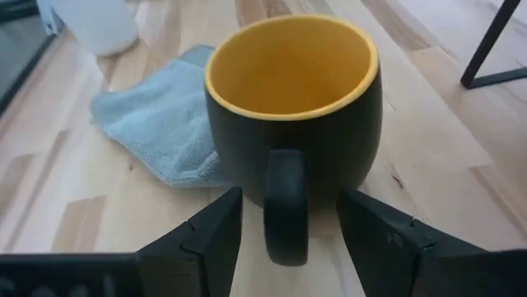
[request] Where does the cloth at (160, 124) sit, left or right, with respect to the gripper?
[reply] left
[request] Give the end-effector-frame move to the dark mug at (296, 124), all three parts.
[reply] 3 millimetres right, 27 millimetres up and 11 millimetres forward
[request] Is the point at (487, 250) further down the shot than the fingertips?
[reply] yes
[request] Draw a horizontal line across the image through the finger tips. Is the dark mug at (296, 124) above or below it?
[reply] above
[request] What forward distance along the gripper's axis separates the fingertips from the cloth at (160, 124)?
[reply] ~145 millimetres
